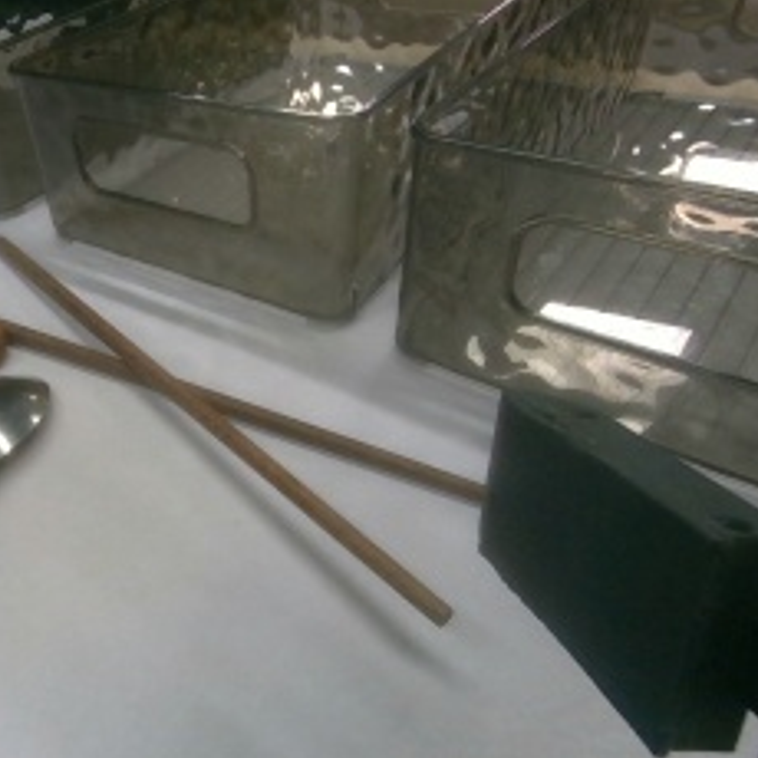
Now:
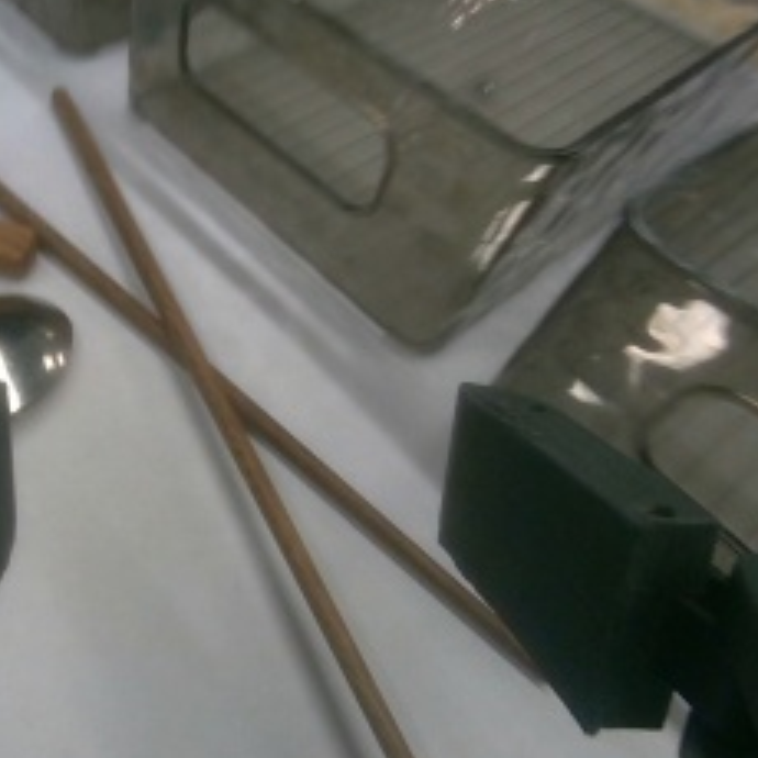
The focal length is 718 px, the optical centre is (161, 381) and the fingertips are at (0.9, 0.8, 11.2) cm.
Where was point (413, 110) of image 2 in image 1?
[251, 132]
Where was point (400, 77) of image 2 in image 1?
[235, 112]
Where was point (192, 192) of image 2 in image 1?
[123, 275]
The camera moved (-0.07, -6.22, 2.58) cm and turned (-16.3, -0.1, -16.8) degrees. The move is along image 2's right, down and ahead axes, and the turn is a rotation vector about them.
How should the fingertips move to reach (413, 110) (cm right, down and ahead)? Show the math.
Same point in image 1: (251, 132)
Lens distortion: small
Corrected for the turn = (251, 132) rotated by (16.3, 0.1, 16.8) degrees = (377, -81)
Disparity in y = -81 - 110 = -191 px
Pixels from centre = -81 - 381 = -462 px
Depth = (focal length · move down - pixels from centre · move ahead) / disparity = (718 · (-6.22) - (-462) · 2.58) / (-191) = (-4465.96 - (-1191.96)) / (-191) = -3274 / (-191) = 17.1 cm
Right of the camera = (x - centre x) · depth / focal length = (413 - 161) · 17.1 / 718 = 6.0 cm
Down from the camera = (y - centre y) · depth / focal length = (110 - 381) · 17.1 / 718 = -6.5 cm
Offset = (right, down, depth) - fingertips = (6.0, -6.5, 17.1) - (0.9, 0.8, 11.2) = (5.1, -7.3, 5.9) cm
Between the fingers? no
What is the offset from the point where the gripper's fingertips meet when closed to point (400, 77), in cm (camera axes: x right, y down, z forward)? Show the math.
Same point in image 1: (235, 112)
Lens distortion: small
Corrected for the turn = (235, 112) rotated by (16.3, 0.1, 16.8) degrees = (368, -112)
Disparity in y = -112 - 77 = -189 px
Pixels from centre = -112 - 381 = -493 px
Depth = (focal length · move down - pixels from centre · move ahead) / disparity = (718 · (-6.22) - (-493) · 2.58) / (-189) = (-4465.96 - (-1271.94)) / (-189) = -3194.02 / (-189) = 16.9 cm
Right of the camera = (x - centre x) · depth / focal length = (400 - 161) · 16.9 / 718 = 5.6 cm
Down from the camera = (y - centre y) · depth / focal length = (77 - 381) · 16.9 / 718 = -7.2 cm
Offset = (right, down, depth) - fingertips = (5.6, -7.2, 16.9) - (0.9, 0.8, 11.2) = (4.7, -8.0, 5.7) cm
Between the fingers? no
